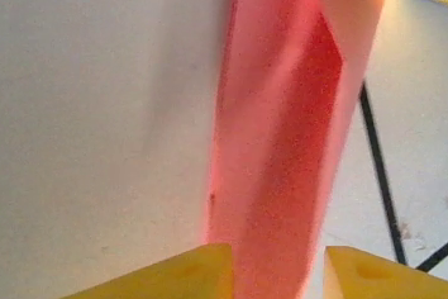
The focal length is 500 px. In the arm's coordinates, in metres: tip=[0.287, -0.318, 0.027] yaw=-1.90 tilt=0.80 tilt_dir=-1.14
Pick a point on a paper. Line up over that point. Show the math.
Paper: pixel (291, 98)
Spot straight below the gripper: (234, 251)
Error right in the picture ≈ 0.013 m
Error up in the picture ≈ 0.033 m
Picture right, in the arm's axes = (cos(yaw), sin(yaw)) = (cos(-1.90), sin(-1.90)) = (-0.323, -0.946)
Picture up, in the arm's axes = (-sin(yaw), cos(yaw)) = (0.946, -0.323)
Move = error right · picture right + error up · picture up = 0.013 · (-0.323, -0.946) + 0.033 · (0.946, -0.323) = (0.027, -0.023) m
Goal = tip + move = (0.287, -0.318) + (0.027, -0.023) = (0.314, -0.341) m
Length of the move = √(0.027² + (-0.023)²) = 0.035 m
Lined up already (within 0.02 m)? 0.035 ≥ 0.02, so no
